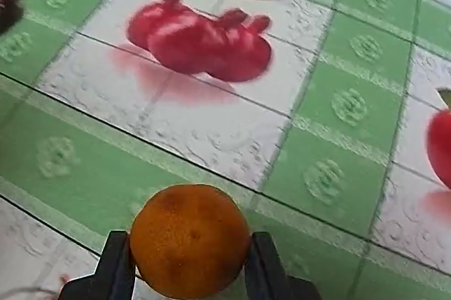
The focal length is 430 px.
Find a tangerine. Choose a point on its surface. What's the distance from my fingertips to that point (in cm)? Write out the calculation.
Where the fingertips would meet: pixel (187, 251), depth ≈ 12.9 cm
Tangerine: pixel (189, 238), depth ≈ 10.4 cm
Ahead = object depth - fingertip depth = 10.4 - 12.9 = -2.5 cm
Right of the fingertips ≈ 0.0 cm
Down from the fingertips ≈ -1.0 cm
Straight-line distance = sqrt(ahead^2 + right^2 + down^2) = sqrt((-2.5)^2 + 0.0^2 + (-1.0)^2) = 2.7 cm
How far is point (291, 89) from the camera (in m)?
0.230
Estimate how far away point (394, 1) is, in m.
0.270
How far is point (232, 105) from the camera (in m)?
0.224
